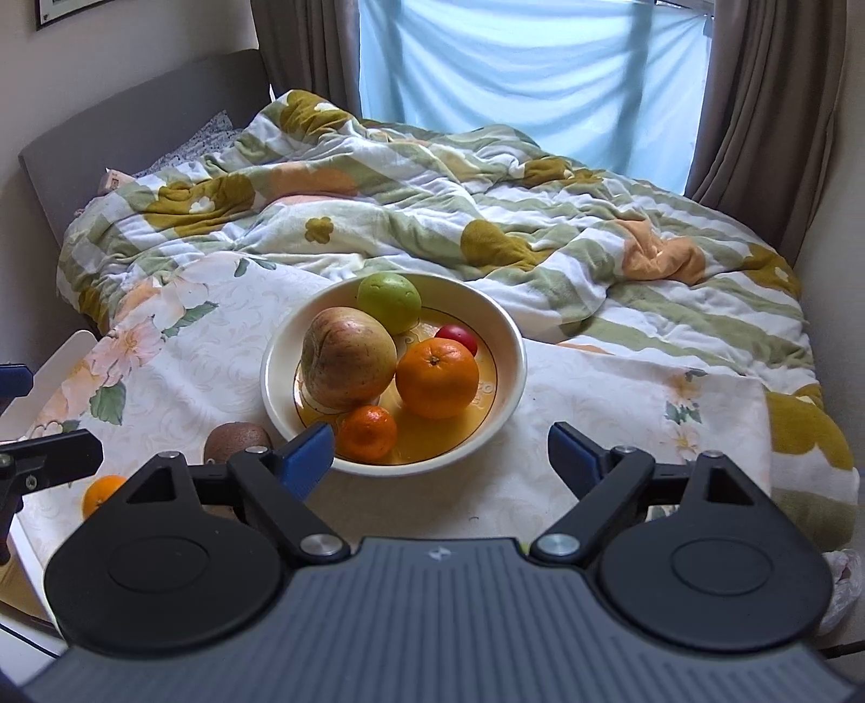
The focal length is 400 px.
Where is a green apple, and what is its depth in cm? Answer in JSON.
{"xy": [385, 296], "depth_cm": 31.4}
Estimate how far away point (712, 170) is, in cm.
97.9
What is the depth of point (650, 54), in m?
0.947
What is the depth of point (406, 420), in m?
0.284
